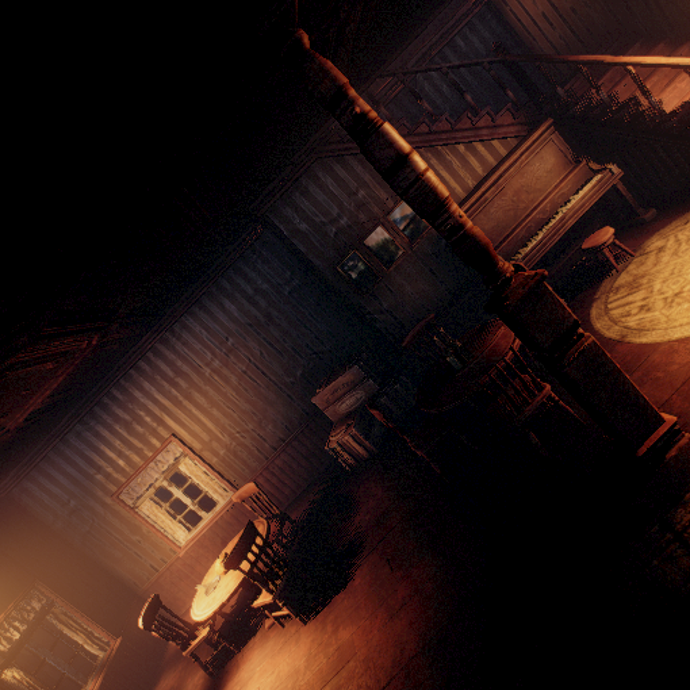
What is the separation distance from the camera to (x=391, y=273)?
6569mm

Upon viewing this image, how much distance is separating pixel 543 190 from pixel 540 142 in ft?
2.08

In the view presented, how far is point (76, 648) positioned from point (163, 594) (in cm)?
177

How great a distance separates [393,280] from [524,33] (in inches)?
195

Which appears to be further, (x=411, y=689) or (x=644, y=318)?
(x=644, y=318)

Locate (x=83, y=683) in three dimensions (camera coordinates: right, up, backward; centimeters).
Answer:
(-365, -472, -586)

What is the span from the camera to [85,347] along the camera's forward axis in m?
4.93

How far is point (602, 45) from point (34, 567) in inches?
467

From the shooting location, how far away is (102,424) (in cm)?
742

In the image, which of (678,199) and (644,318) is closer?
(644,318)

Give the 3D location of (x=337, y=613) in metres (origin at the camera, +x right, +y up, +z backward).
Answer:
(-0.09, -2.86, -4.58)

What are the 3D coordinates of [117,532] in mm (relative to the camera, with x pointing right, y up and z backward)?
(-4124, -3377, -7647)

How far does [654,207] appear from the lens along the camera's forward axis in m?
6.07

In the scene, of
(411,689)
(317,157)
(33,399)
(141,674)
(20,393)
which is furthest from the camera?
(141,674)

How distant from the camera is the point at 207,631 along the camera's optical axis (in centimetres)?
532

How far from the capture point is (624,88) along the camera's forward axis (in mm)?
5942

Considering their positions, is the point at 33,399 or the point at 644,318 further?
the point at 33,399

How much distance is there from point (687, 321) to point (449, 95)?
5.71 m

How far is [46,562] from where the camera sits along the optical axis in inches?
271

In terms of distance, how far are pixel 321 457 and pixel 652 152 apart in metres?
6.79

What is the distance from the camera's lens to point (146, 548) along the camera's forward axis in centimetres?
776

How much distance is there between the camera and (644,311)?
452cm

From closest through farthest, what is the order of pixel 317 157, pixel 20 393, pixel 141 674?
1. pixel 20 393
2. pixel 317 157
3. pixel 141 674
